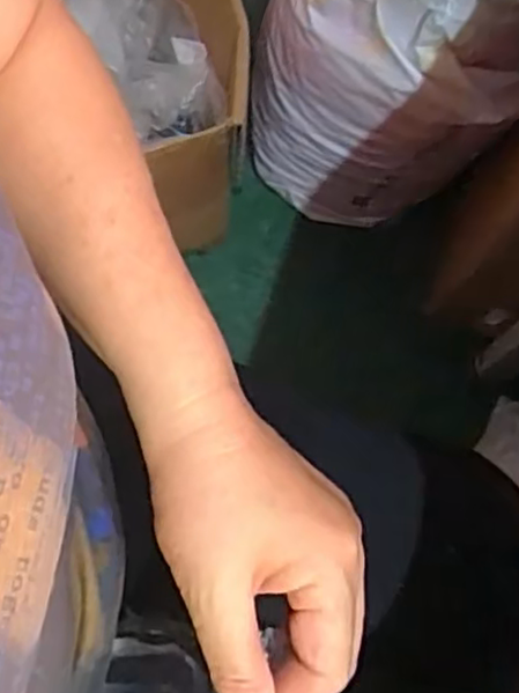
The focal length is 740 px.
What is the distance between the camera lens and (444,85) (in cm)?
84.5

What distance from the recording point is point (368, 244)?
1245 millimetres

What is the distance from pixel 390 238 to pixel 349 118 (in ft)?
0.963

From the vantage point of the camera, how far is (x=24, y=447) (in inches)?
8.60

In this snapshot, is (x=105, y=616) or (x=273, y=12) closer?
(x=105, y=616)

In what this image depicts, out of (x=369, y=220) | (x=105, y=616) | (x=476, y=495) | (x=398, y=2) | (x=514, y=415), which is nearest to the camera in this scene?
(x=105, y=616)

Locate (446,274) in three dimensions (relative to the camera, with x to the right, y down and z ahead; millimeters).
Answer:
(282, -115, 1177)

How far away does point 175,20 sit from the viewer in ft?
3.849

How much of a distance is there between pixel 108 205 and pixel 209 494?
0.133 meters

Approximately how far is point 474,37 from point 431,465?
1.617ft

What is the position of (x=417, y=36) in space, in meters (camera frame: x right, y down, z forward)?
(0.175, -0.344, 0.811)

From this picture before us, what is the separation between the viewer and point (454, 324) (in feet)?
3.793

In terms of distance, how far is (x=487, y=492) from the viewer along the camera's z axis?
533 millimetres

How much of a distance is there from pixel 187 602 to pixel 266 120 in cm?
93.2

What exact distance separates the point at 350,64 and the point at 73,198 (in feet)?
2.156

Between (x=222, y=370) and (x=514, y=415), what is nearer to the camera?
(x=222, y=370)

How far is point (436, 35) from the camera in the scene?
0.798m

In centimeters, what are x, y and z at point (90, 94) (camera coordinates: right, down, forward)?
(-8.1, -12.1, 33.7)

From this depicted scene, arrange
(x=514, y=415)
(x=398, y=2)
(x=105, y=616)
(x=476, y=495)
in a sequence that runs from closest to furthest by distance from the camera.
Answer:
1. (x=105, y=616)
2. (x=476, y=495)
3. (x=398, y=2)
4. (x=514, y=415)

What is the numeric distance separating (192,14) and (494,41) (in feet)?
1.774

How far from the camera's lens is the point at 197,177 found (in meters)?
0.917

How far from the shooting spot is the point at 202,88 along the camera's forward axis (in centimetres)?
103.1

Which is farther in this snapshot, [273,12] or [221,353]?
[273,12]
